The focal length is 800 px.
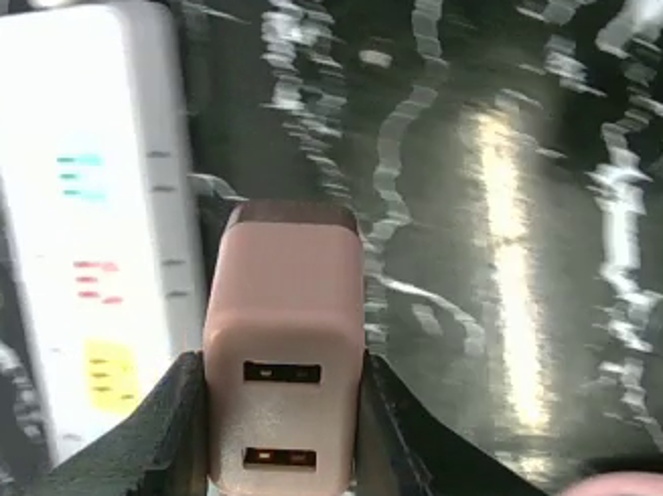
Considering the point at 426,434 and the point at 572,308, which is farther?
the point at 572,308

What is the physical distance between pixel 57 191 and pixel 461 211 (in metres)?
0.156

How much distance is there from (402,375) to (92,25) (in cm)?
16.6

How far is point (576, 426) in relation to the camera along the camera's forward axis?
25.6 centimetres

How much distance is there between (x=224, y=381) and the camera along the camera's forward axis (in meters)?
0.127

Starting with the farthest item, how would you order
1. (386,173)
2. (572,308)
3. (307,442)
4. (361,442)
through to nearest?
(386,173)
(572,308)
(307,442)
(361,442)

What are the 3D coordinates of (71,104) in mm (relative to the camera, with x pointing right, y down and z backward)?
(-96, -53, -290)

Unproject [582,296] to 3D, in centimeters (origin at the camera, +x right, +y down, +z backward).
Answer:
(7.6, 1.5, -24.5)

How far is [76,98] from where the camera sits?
0.289 meters

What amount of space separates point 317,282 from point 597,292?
14.1cm

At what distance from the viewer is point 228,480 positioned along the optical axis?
134 mm

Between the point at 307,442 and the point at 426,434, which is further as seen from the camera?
the point at 307,442

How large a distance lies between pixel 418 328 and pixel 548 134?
0.080 metres

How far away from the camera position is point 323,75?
10.61 inches

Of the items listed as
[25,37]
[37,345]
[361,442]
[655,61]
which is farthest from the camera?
[37,345]

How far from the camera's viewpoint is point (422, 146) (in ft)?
0.847

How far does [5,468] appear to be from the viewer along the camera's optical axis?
0.436 m

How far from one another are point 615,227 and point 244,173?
5.23 inches

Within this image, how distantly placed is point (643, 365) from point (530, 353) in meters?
0.034

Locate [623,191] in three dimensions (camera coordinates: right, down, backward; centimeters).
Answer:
(8.3, -1.6, -23.1)

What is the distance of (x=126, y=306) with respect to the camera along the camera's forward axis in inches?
11.99

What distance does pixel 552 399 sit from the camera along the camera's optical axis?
0.258 metres

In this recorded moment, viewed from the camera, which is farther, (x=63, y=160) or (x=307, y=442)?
(x=63, y=160)
